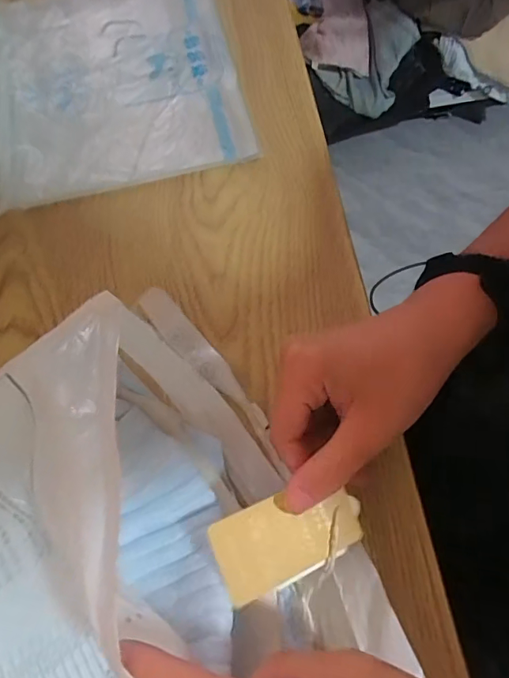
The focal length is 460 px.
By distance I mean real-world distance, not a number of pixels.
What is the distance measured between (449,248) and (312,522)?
1116 mm

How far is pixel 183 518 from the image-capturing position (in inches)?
10.74

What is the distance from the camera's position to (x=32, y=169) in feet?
1.322

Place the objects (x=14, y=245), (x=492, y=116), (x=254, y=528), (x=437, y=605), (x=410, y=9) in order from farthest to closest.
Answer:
1. (x=492, y=116)
2. (x=410, y=9)
3. (x=14, y=245)
4. (x=437, y=605)
5. (x=254, y=528)

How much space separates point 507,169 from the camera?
1.236 metres

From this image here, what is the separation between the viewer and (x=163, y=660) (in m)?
0.184

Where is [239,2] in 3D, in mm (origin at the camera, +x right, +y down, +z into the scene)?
(-16, -358, 462)

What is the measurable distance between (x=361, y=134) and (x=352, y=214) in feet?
0.734

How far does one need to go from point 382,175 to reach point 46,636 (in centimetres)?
119.8

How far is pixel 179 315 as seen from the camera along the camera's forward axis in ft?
1.134

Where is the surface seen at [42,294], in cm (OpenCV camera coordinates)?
(-16.8, -3.7, 37.2)

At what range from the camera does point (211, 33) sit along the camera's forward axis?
45.0 cm

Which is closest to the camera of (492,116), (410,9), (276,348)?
(276,348)

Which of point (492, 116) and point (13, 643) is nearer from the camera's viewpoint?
point (13, 643)

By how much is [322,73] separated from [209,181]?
2.777ft

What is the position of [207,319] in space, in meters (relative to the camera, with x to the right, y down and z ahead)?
(-0.036, -0.016, 0.356)

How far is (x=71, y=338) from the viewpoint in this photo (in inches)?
9.94

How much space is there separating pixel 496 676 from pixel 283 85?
55.1 cm

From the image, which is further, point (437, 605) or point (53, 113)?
point (53, 113)

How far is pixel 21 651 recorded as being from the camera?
0.822 ft

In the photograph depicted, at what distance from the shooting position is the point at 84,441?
226 mm

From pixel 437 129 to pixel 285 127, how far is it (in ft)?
3.282
